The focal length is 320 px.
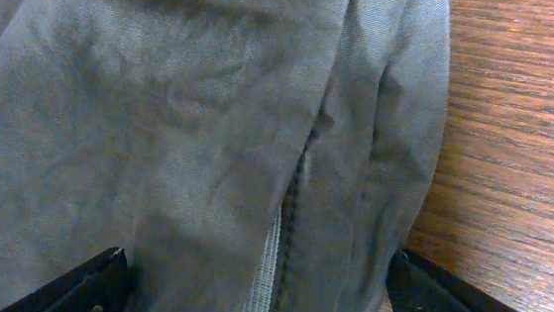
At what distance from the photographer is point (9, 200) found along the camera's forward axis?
0.424 feet

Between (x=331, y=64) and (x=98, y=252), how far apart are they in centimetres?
10.8

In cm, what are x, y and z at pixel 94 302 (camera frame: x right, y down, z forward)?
(-4.4, 3.5, 7.5)

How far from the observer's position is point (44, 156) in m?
0.13

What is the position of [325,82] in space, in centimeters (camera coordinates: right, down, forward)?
(1.5, -2.3, 10.1)

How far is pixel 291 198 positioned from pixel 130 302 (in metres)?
0.07

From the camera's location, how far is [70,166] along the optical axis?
12.5cm

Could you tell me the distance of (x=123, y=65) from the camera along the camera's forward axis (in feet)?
0.39

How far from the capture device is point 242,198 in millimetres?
102

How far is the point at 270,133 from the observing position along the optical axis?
0.341 ft

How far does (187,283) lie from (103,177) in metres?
0.05

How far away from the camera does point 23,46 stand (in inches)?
5.08

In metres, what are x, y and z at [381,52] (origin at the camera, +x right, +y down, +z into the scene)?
(0.031, -0.031, 0.099)

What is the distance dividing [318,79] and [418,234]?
0.06 m

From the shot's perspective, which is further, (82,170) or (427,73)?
(82,170)

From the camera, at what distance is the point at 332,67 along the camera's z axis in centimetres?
10.2

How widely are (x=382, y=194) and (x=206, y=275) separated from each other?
60 millimetres

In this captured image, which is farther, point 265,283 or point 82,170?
point 82,170

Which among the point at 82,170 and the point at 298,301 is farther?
the point at 82,170

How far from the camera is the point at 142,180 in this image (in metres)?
0.12

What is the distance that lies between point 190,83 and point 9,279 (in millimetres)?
111
